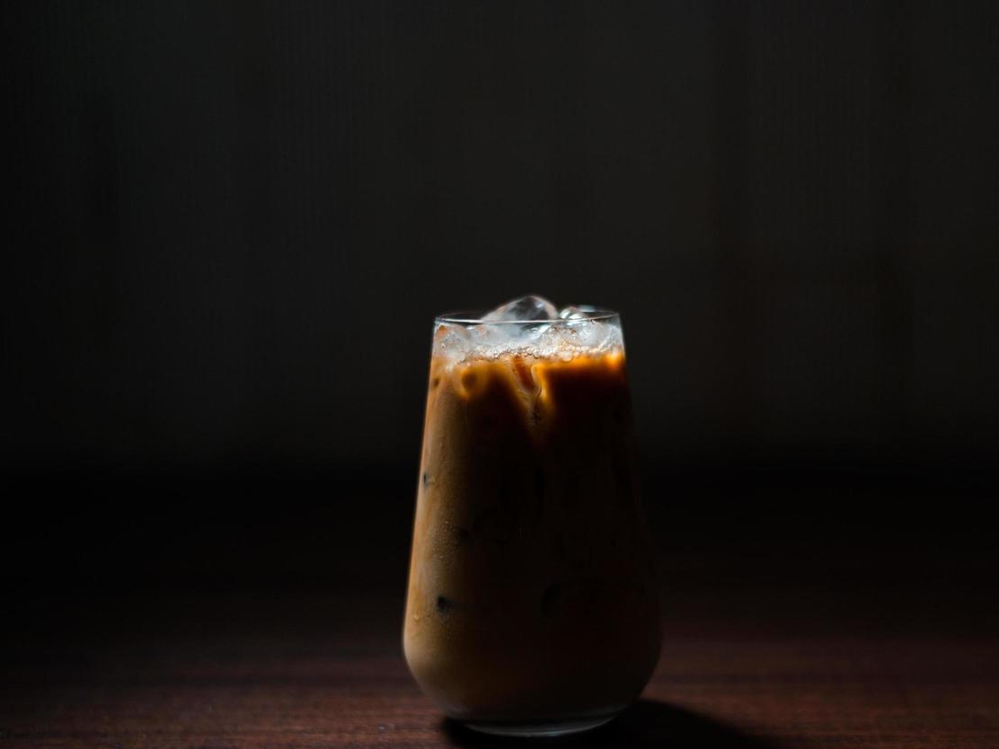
How wide does the hand have to open to take the tall glass at [531, 529]? Reply in plain English.
I'd put it at 2.7 inches.
real length of the glass base? Reply in plain English.
It comes to about 1.9 inches.
In the actual world, the glass rim at [480, 320] is how far from the tall glass at [531, 529]? Reply in plain English.
2.6 inches
